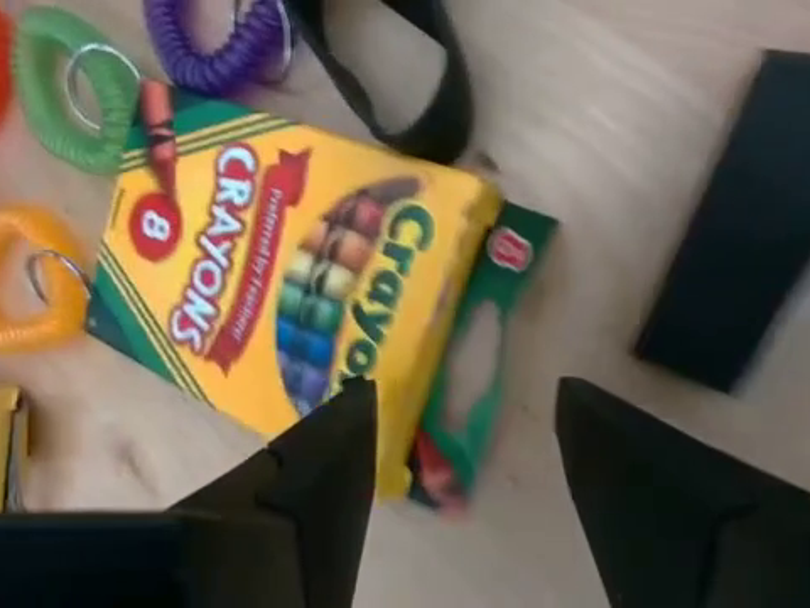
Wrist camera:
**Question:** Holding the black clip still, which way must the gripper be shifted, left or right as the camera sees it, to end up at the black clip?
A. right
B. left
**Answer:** A

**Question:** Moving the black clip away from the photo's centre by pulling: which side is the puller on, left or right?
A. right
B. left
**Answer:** A

